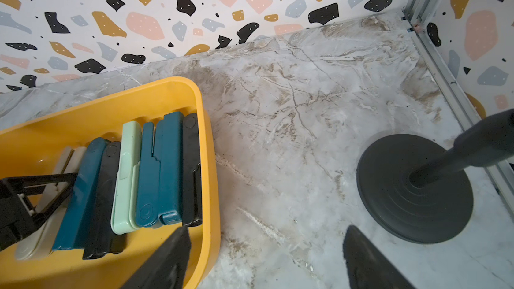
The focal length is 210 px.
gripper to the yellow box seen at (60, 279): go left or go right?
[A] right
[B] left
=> [B]
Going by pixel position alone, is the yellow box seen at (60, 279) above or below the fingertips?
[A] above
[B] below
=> [B]
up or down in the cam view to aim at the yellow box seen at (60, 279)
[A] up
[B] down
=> [B]
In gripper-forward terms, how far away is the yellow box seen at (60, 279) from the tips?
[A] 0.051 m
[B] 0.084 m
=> [B]
